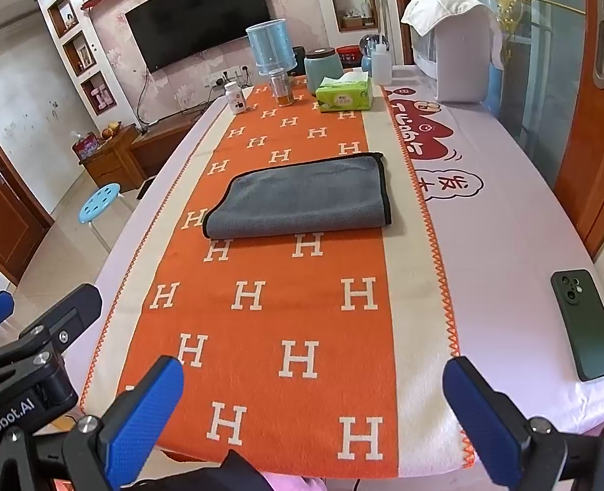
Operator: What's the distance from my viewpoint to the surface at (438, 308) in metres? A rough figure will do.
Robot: 0.33 meters
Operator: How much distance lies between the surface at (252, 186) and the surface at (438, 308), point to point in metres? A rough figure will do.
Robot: 0.39 meters
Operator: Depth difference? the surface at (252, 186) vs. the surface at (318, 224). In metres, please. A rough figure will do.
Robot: 0.12 meters
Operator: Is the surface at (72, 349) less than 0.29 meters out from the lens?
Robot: no
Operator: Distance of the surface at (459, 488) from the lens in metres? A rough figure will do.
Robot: 0.64 meters
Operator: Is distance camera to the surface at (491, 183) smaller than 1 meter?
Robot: yes
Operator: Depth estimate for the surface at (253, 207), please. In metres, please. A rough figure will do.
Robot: 0.52 meters
